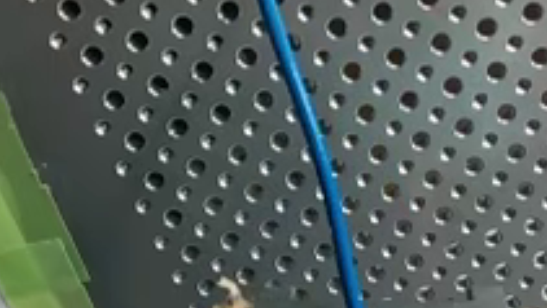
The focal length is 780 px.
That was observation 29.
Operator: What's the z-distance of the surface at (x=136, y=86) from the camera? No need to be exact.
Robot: Approximately 0.33 meters.
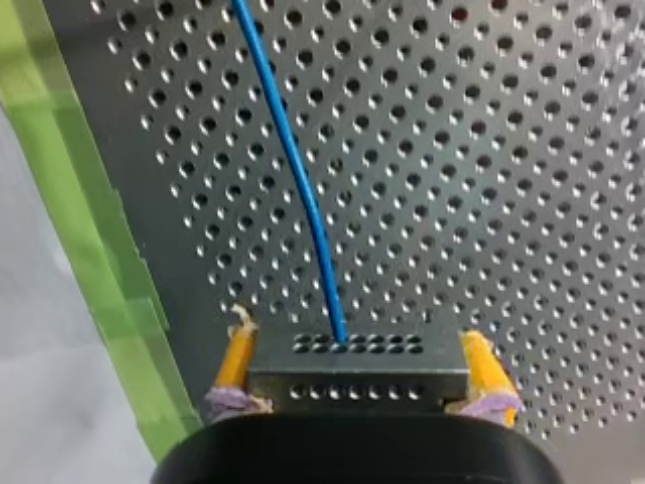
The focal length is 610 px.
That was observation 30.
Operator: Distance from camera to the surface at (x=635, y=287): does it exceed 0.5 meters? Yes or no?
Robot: No.
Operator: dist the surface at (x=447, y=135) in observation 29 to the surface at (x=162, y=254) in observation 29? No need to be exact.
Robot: Roughly 0.14 meters.
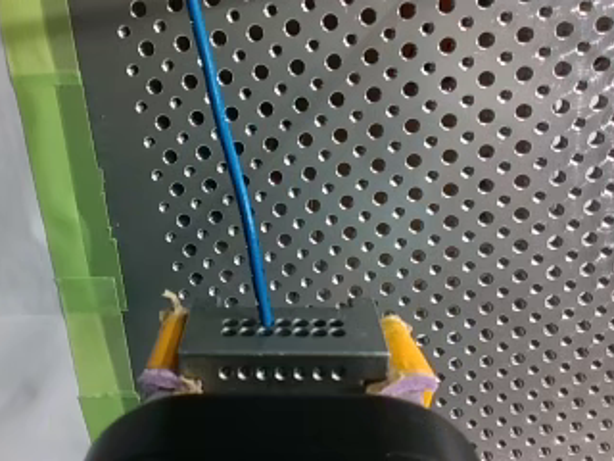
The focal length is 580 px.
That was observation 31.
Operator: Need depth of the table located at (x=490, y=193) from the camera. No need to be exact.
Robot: About 0.33 meters.
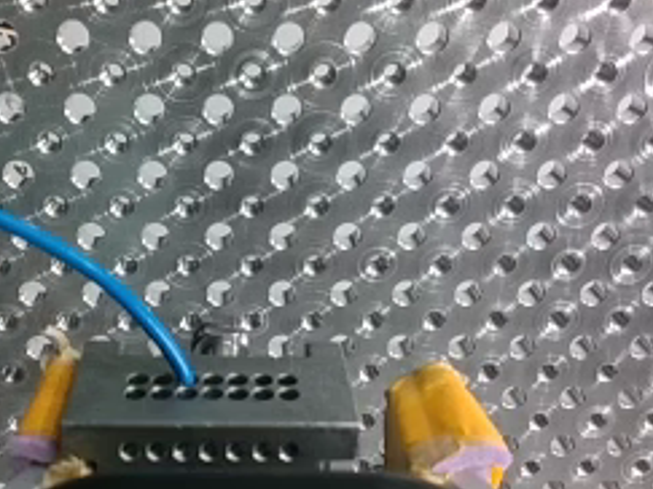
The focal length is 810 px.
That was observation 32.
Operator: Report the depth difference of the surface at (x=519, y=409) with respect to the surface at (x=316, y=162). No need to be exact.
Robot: Depth difference is 0.05 meters.
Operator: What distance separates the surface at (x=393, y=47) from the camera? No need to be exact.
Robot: That's 0.23 meters.
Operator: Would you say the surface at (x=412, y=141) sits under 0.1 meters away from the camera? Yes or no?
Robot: No.
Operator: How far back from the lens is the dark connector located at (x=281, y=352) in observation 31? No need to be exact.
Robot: Depth: 0.11 meters.
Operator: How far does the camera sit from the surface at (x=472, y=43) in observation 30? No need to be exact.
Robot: About 0.30 meters.
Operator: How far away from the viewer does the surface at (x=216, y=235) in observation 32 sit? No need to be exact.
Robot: Around 0.25 meters.
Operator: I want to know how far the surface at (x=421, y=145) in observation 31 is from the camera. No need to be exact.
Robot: Maybe 0.32 meters.
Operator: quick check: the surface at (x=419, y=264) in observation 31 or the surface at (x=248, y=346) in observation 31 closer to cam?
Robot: The surface at (x=248, y=346) in observation 31, by the look of it.
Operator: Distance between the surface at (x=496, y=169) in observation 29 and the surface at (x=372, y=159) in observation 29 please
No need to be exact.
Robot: Estimated: 0.06 meters.
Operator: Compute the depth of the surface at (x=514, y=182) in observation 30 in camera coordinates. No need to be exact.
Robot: Roughly 0.33 meters.
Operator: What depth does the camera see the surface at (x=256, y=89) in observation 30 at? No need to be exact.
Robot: 0.31 meters, roughly.
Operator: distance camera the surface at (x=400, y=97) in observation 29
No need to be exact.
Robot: It's roughly 0.33 meters from the lens.
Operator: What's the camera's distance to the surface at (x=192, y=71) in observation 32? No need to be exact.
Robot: Roughly 0.22 meters from the viewpoint.
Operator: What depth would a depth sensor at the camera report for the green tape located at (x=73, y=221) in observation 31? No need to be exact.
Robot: That's 0.34 meters.
